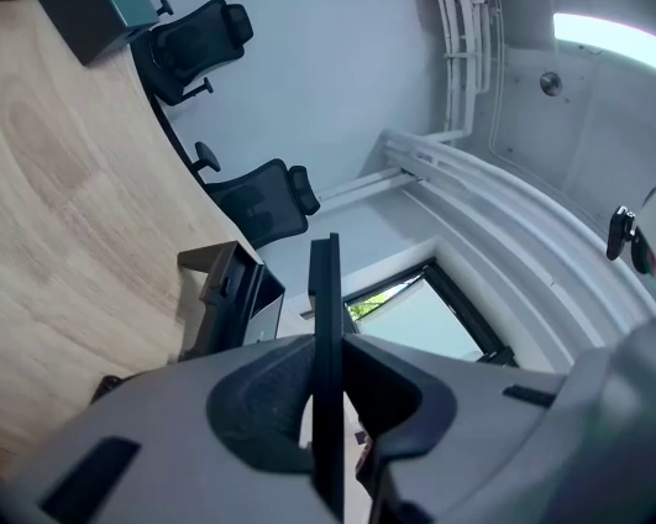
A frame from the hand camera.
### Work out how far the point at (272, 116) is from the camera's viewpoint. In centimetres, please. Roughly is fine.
It's 122 cm away.

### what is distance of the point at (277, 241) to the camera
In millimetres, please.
About 1696 mm from the camera.

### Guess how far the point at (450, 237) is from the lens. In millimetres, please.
Approximately 1227 mm.

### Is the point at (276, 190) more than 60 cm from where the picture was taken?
yes

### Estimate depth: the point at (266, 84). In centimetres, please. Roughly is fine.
I'd estimate 103 cm.

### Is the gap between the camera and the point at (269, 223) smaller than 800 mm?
no

